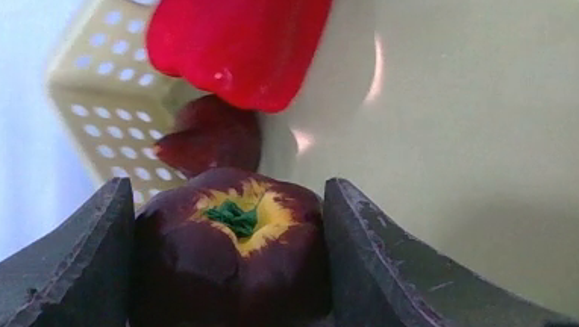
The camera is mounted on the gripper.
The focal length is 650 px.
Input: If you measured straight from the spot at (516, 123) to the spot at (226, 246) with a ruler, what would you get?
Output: 19.6 centimeters
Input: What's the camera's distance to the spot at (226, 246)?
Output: 12.4 centimeters
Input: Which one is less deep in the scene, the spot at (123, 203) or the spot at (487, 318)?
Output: the spot at (487, 318)
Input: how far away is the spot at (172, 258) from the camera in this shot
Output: 12.4 centimeters
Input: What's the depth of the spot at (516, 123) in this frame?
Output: 28.5 centimeters
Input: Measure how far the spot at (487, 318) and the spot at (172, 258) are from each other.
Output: 6.5 centimeters
